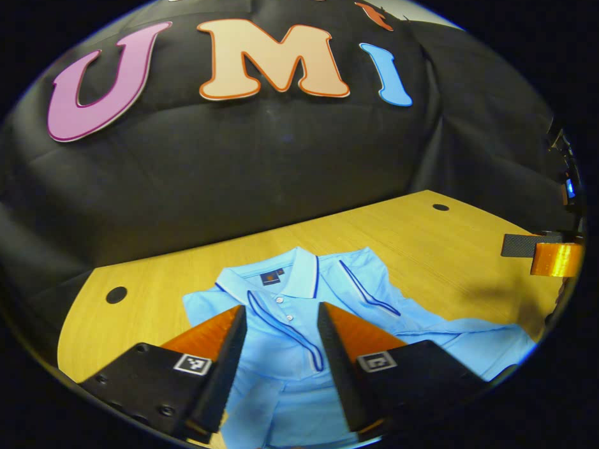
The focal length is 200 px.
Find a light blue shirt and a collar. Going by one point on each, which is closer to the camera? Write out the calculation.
Light blue shirt: at (279, 366), depth ≈ 16.2 cm
Collar: at (302, 282), depth ≈ 28.3 cm
Depths: 16.2 < 28.3
Answer: light blue shirt
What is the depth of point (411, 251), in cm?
28.7
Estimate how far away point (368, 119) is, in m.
0.391
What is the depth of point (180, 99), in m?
0.269
